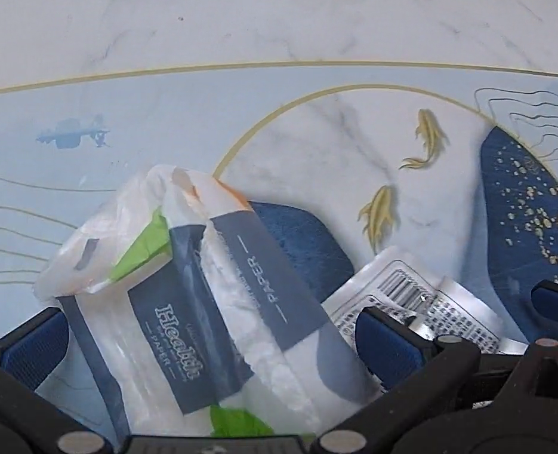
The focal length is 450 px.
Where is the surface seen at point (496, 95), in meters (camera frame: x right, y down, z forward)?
(0.157, -0.089, 0.279)

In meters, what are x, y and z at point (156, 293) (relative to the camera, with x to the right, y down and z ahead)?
(-0.034, 0.019, 0.122)

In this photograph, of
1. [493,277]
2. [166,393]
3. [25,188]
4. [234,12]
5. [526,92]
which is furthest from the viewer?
[526,92]

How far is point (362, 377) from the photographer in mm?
132

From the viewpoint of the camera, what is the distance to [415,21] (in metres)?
0.303

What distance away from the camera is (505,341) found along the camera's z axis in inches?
7.29

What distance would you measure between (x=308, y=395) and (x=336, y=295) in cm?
7.3

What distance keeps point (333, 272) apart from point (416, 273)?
0.126 feet

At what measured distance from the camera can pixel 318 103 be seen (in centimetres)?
23.8

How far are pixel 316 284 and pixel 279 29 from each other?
0.169 meters

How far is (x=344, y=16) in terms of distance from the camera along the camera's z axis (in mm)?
286

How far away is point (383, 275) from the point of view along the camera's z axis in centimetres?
19.1

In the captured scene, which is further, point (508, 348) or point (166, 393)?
point (508, 348)

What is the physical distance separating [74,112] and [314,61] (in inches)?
5.59

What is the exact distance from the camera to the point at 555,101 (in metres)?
0.297

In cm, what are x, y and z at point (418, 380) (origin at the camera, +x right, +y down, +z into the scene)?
(2.8, 3.0, 8.3)

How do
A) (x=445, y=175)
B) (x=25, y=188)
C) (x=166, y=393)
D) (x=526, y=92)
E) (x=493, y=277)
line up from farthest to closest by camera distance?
(x=526, y=92), (x=445, y=175), (x=493, y=277), (x=25, y=188), (x=166, y=393)

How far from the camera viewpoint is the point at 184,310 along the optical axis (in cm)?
11.9

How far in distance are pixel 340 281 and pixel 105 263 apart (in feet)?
0.329

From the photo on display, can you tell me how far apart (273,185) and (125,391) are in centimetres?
11.8

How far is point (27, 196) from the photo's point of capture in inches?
7.04

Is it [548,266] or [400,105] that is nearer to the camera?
[548,266]

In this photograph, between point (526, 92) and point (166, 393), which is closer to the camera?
point (166, 393)
